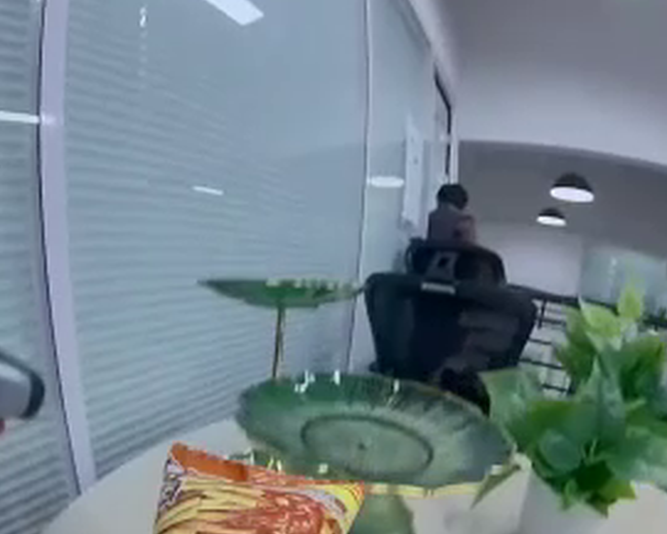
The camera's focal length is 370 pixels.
What's the depth to the spot at (498, 151), in m? Number only.
Answer: 3.58
Distance between the spot at (353, 225) and the spot at (67, 87) please
In m, please. Number only.
Answer: 1.01
The spot at (449, 503) is less than 1 m from camera, true? (yes/no)
Answer: Yes.
Which is nearest the camera out of the spot at (358, 215) and the spot at (67, 87)?
Answer: spot at (67, 87)
How far away from the viewer does the spot at (92, 111) sit, in m? Number only.
Answer: 0.47
Could you work out the distance between the spot at (92, 111) and the spot at (498, 151), in m? Number only.
Answer: 3.69
i need the depth for the spot at (353, 225)
In m, please. Number only.
Answer: 1.35
